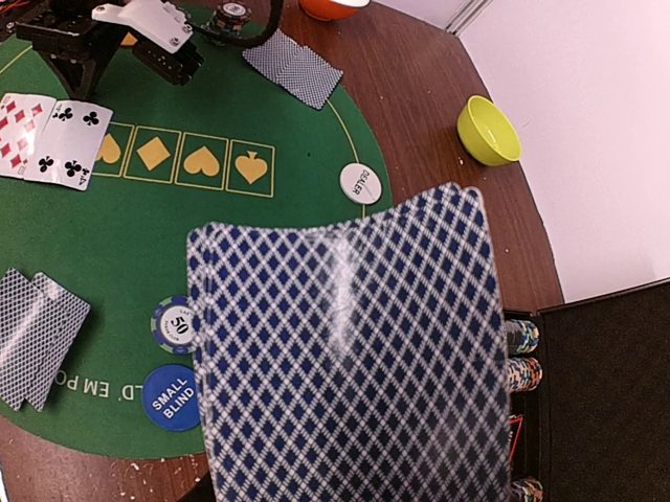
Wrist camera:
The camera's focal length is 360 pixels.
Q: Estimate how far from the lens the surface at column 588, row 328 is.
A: ~33.4 cm.
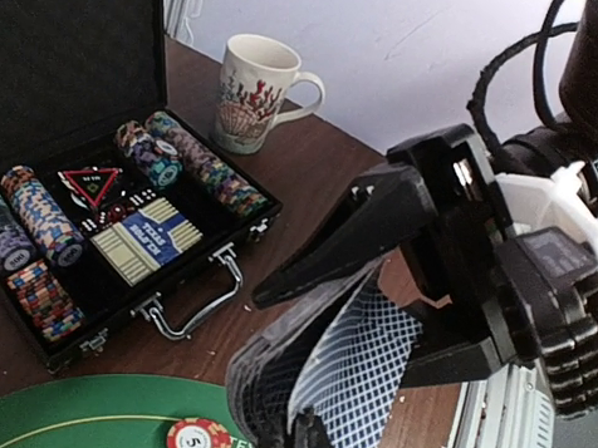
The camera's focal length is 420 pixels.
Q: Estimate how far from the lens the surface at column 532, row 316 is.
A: ~7.9 cm.
